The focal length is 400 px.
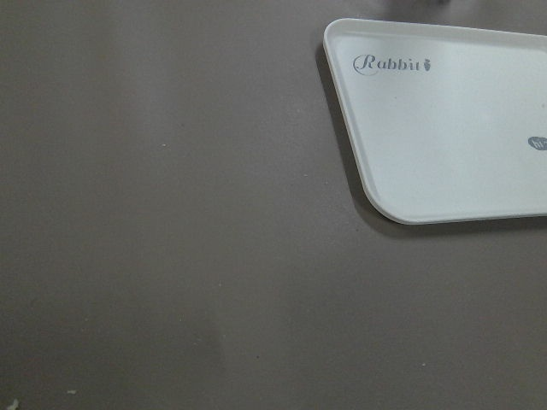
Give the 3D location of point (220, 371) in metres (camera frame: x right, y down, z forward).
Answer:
(-0.031, 0.096, 0.233)

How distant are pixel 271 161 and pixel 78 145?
13.9cm

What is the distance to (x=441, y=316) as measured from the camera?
0.911 feet

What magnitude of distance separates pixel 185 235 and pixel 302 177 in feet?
0.330

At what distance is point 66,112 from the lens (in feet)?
0.957

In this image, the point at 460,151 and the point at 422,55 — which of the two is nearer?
the point at 460,151

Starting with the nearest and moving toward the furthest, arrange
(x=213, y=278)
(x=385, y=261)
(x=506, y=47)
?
(x=213, y=278), (x=385, y=261), (x=506, y=47)

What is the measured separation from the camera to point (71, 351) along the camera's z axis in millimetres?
222

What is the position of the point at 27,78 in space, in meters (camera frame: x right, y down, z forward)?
(-0.186, -0.098, 0.298)

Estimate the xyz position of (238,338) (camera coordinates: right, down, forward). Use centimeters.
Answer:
(-2.2, 8.0, 24.3)

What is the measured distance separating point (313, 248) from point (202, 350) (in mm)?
101

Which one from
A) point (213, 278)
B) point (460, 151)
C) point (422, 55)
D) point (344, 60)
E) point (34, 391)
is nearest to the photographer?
point (34, 391)

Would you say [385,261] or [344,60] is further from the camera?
[344,60]

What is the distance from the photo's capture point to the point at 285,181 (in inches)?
11.92

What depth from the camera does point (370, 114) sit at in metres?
0.353

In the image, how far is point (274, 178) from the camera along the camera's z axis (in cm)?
30.2

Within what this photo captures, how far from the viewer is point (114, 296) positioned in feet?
0.787

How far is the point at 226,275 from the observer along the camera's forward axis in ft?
0.853

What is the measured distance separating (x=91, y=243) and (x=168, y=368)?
9.2 centimetres

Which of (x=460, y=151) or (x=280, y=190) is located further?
(x=460, y=151)

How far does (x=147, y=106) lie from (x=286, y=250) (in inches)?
6.14

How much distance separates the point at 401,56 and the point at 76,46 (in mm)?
298

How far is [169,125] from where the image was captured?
305 millimetres
